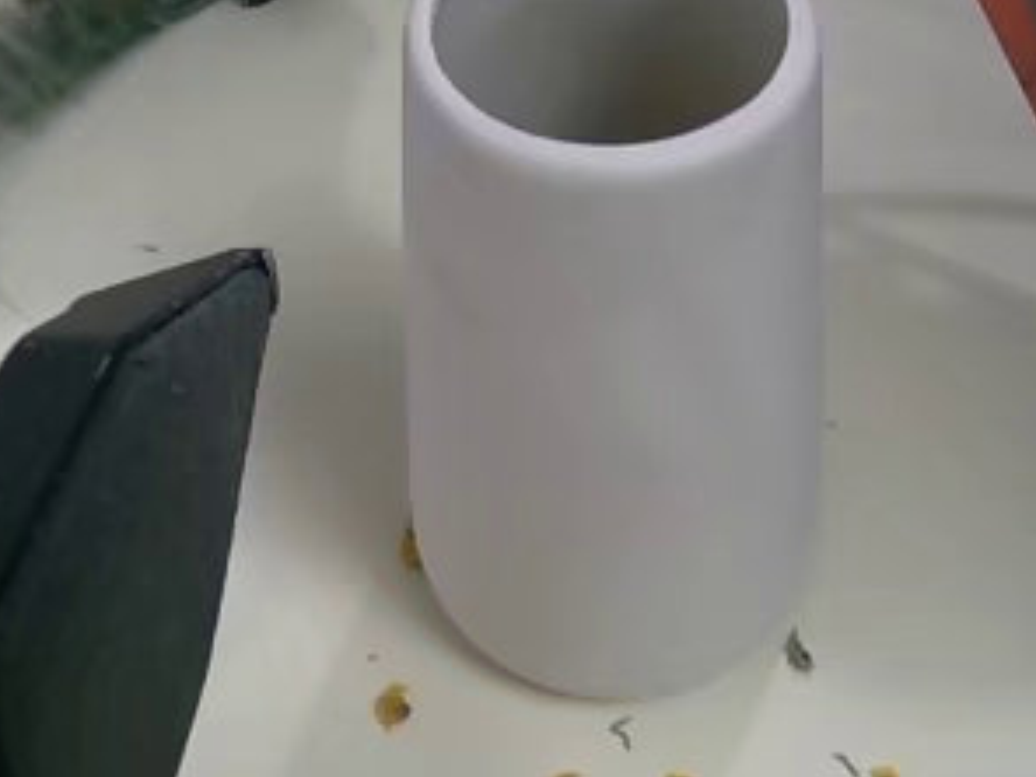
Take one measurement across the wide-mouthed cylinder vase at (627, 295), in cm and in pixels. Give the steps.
Real span ~ 6.3 cm
Edge pixels: (407, 295), (820, 295)
Span in the image = 820 - 407 = 413 px
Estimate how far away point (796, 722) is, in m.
0.258
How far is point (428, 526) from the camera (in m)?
0.244
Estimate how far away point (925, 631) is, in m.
0.269
